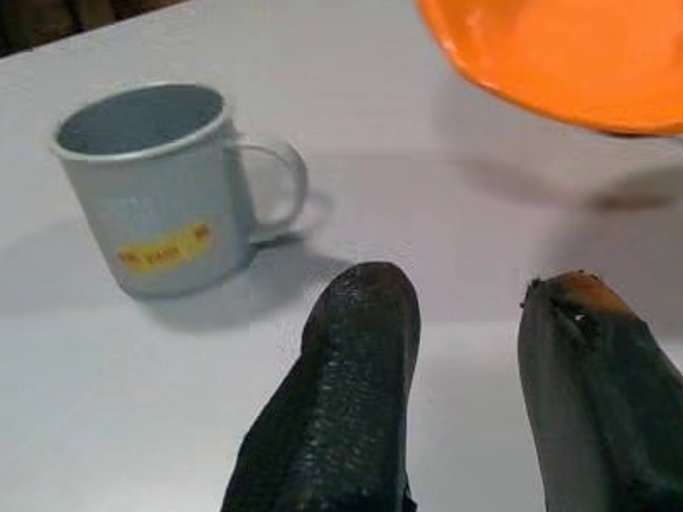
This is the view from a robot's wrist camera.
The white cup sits 28.2 cm from the camera.
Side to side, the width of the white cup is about 9.0 cm.
